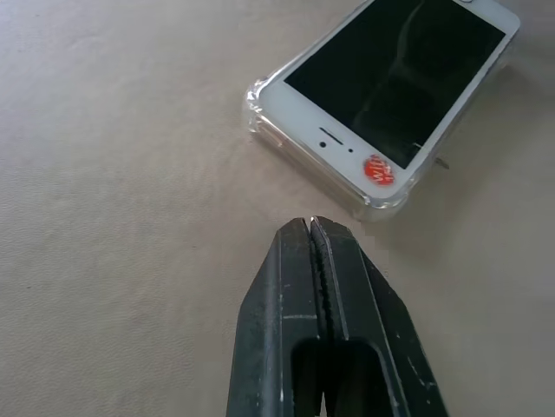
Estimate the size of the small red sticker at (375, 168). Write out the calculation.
Real size ≈ 1.1 cm
Opposite edges: (367, 160), (391, 183)
Size in pixels = sqrt((391 - 367)^2 + (183 - 160)^2) = 33 px
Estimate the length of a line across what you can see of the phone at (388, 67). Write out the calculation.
Real size ≈ 5.6 cm
Opposite edges: (338, 27), (454, 119)
Size in pixels = sqrt((454 - 338)^2 + (119 - 27)^2) = 148 px
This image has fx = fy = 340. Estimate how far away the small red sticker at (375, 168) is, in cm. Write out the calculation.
Distance from the camera = focal length * real size / size in pixels = 340 * 1.1 / 33 = 11.3 cm
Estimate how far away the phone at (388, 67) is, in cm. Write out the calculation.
Distance from the camera = focal length * real size / size in pixels = 340 * 5.6 / 148 = 12.9 cm
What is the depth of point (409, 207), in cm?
11.9
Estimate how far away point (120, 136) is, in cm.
11.2
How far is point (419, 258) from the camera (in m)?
0.111
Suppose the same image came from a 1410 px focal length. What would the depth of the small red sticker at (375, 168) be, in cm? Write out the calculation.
Distance from the camera = focal length * real size / size in pixels = 1410 * 1.1 / 33 = 47.0 cm
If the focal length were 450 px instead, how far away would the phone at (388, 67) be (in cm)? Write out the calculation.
Distance from the camera = focal length * real size / size in pixels = 450 * 5.6 / 148 = 17.0 cm
